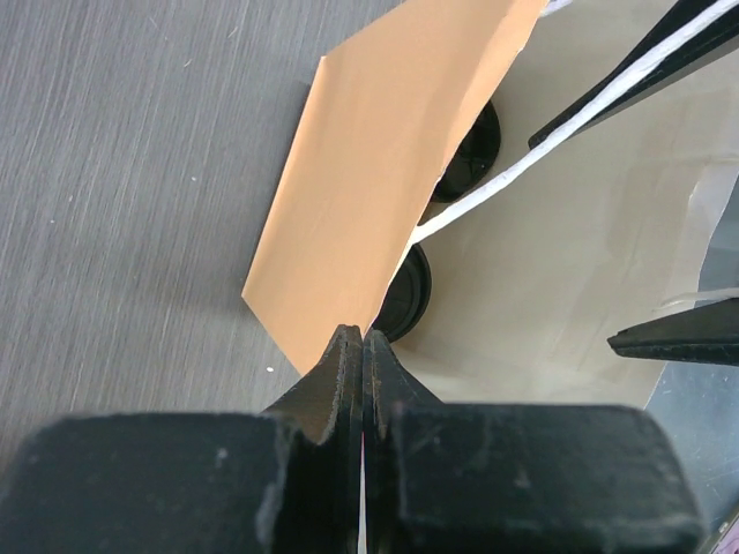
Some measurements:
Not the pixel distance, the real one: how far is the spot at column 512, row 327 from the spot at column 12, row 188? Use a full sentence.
In the real scene, the spot at column 512, row 327 and the spot at column 12, row 188 are separated by 36.5 cm, point to point.
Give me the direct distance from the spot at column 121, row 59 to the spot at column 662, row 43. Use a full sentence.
A straight line from the spot at column 121, row 59 to the spot at column 662, row 43 would be 37.8 cm long.
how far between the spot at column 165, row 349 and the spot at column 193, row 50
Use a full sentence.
Going straight from the spot at column 165, row 349 to the spot at column 193, row 50 covers 24.9 cm.
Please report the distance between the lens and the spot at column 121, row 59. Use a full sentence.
The spot at column 121, row 59 has a depth from the camera of 35.6 cm.
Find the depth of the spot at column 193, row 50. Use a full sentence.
In this image, the depth of the spot at column 193, row 50 is roughly 37.4 cm.
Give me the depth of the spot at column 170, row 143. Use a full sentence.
From the lens, the spot at column 170, row 143 is about 36.8 cm away.
